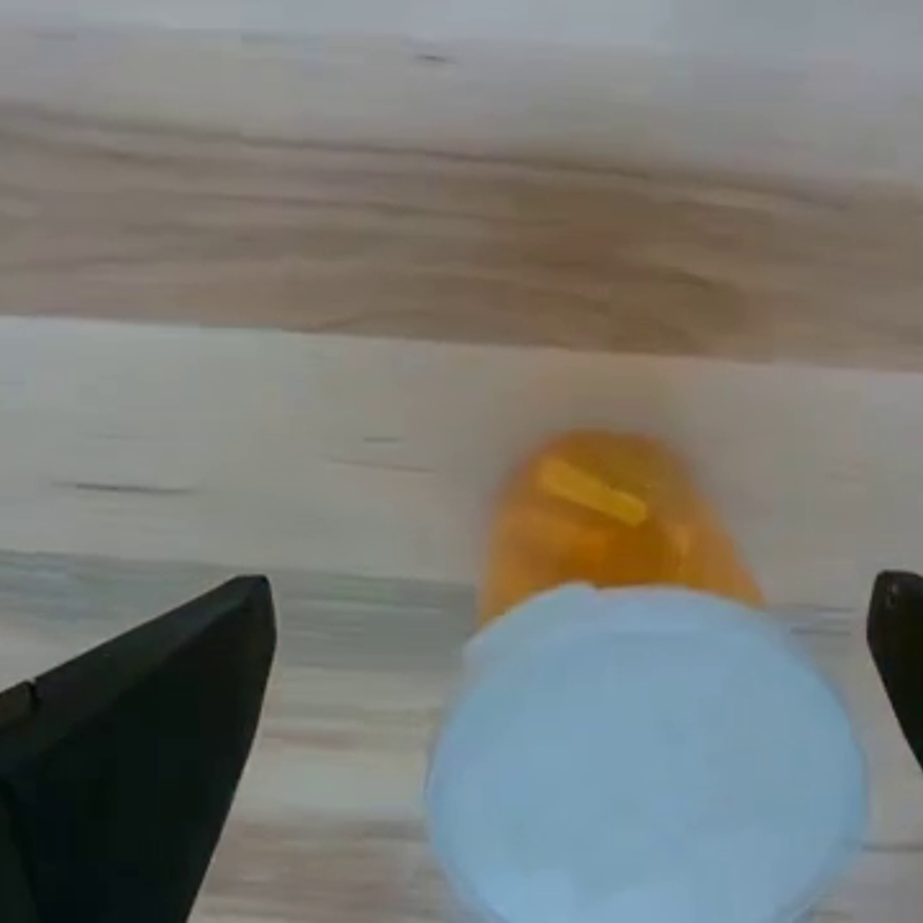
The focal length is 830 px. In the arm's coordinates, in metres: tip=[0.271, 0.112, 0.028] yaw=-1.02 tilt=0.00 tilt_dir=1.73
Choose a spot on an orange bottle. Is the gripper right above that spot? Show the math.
Orange bottle: pixel (629, 693)
Where the gripper would land: (571, 613)
Error right in the image ≈ 0.004 m
Error up in the image ≈ 0.005 m (as if seen from straight overhead; perspective puts the point's pixel below the landing spot)
Image right, in the arm's axes = (cos(yaw), sin(yaw)) = (cos(-1.02), sin(-1.02)) = (0.523, -0.852)
Image up, in the arm's axes = (-sin(yaw), cos(yaw)) = (0.852, 0.523)
Move = error right × image right + error up × image up = 0.004 × (0.523, -0.852) + 0.005 × (0.852, 0.523) = (0.006, -0.001) m
New position = tip + move = (0.271, 0.112) + (0.006, -0.001) = (0.277, 0.111) m
Distance to move = √(0.006² + (-0.001)²) = 0.006 m
Lined up (within 0.02 m)? 0.006 < 0.02, so yes
